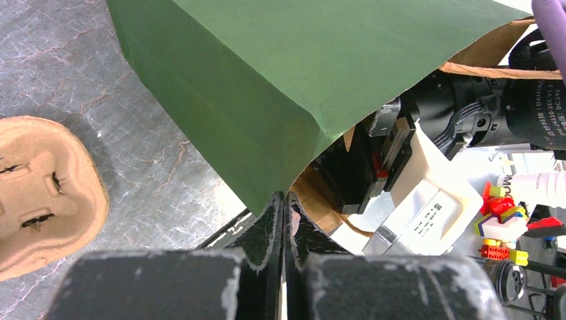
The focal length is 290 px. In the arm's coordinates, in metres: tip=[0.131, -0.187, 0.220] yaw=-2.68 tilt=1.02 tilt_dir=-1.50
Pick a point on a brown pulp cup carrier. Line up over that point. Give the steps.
Brown pulp cup carrier: pixel (53, 196)
Going straight down, the gripper lands at: (185, 181)
Gap right in the image ≈ -0.116 m
Gap up in the image ≈ -0.008 m
Image right, in the arm's axes = (cos(yaw), sin(yaw)) = (cos(-2.68), sin(-2.68)) = (-0.895, -0.445)
Image up, in the arm's axes = (-sin(yaw), cos(yaw)) = (0.445, -0.895)
Move = gap right * image right + gap up * image up = -0.116 * (-0.895, -0.445) + (-0.008) * (0.445, -0.895) = (0.100, 0.059) m
Target = tip + move = (0.131, -0.187) + (0.100, 0.059) = (0.231, -0.128) m
Length of the move = sqrt(0.100^2 + 0.059^2) = 0.116 m
Lined up before moving (within 0.02 m)? 0.116 >= 0.02, so no
